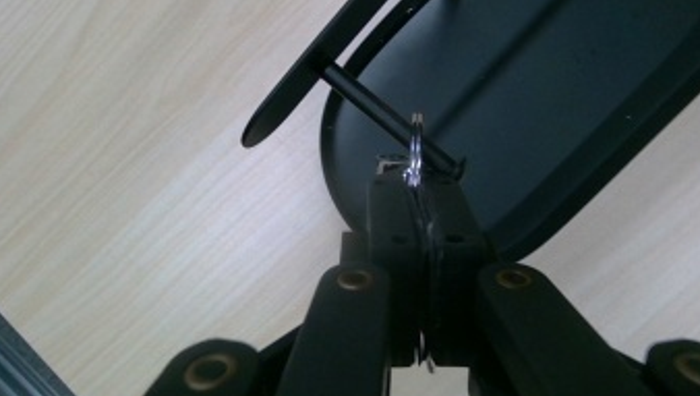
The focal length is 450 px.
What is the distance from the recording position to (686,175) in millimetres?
264

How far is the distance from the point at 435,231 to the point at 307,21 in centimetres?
22.9

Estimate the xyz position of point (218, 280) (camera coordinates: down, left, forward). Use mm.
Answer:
(54, 86, 300)

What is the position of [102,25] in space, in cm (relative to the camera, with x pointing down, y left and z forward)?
(-11.1, 15.9, 28.9)

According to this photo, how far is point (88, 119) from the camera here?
0.296 m

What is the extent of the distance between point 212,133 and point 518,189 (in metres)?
0.197

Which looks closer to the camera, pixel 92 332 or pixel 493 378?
pixel 493 378

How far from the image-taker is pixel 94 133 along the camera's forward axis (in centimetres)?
29.6

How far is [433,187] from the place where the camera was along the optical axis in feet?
0.360

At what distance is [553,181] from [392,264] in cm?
22.5

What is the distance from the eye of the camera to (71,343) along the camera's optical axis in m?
0.313

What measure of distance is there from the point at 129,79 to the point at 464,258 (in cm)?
28.0

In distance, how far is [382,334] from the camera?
0.061 m

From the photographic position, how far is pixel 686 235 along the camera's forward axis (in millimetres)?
267

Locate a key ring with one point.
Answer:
[415,148]

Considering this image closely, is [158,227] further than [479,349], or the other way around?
[158,227]

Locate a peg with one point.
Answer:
(384, 119)

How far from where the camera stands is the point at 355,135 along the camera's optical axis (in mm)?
282

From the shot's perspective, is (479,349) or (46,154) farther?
(46,154)
